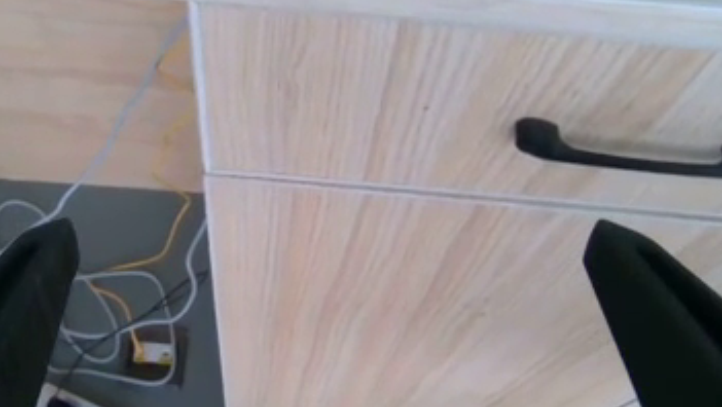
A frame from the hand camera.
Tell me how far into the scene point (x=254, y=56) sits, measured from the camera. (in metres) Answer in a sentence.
The camera sees point (x=254, y=56) at a depth of 0.307 m.
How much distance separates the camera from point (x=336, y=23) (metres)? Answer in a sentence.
The distance from the camera to point (x=336, y=23) is 0.293 m.
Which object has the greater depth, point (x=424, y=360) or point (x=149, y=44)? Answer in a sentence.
Depth comparison of point (x=424, y=360) and point (x=149, y=44): the farther is point (x=149, y=44).
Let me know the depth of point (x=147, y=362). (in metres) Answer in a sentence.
Looking through the camera, point (x=147, y=362) is about 1.020 m away.
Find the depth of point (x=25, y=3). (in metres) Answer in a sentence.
Point (x=25, y=3) lies at roughly 0.824 m from the camera.
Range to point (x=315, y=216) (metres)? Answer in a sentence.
The camera is separated from point (x=315, y=216) by 0.422 m.
